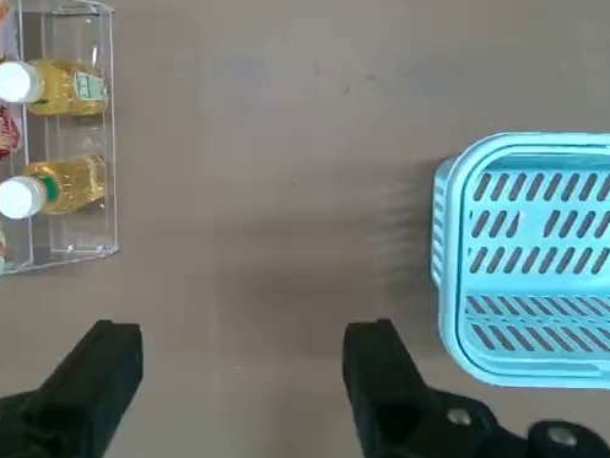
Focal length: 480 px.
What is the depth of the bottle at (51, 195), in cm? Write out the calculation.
Physical size ≈ 6.0 cm
Edge pixels: (46, 161), (54, 214)
Size in the image = sqrt((54 - 46)^2 + (214 - 161)^2) = 54 px
Depth = focal length * physical size / size in the image = 480 * 6.0 / 54 = 53.3 cm
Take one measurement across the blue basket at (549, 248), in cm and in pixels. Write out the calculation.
Physical size ≈ 23.2 cm
Edge pixels: (548, 134), (548, 386)
Size in the image = 386 - 134 = 252 px
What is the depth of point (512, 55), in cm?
57.7
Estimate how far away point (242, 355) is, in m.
0.633
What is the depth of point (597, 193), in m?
0.586
